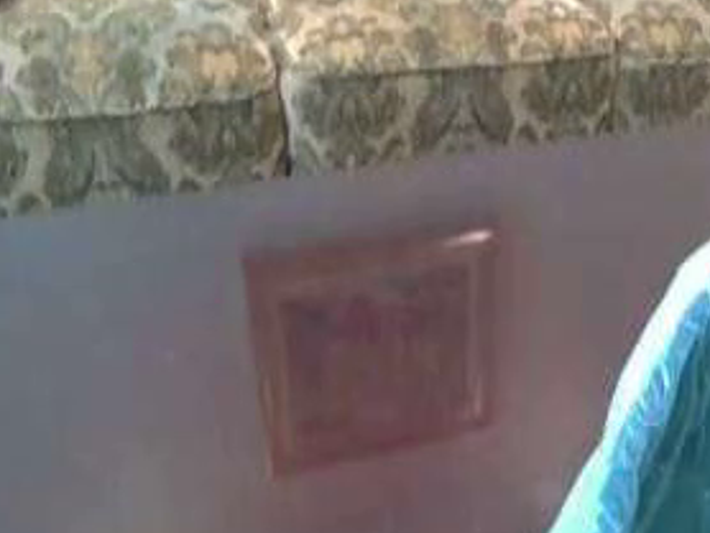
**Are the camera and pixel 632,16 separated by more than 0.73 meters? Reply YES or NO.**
YES

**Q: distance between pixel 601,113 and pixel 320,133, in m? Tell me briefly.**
roughly 0.46 meters

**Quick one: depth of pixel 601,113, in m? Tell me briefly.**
About 1.35 meters from the camera.

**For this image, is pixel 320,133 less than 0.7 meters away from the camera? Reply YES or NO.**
NO

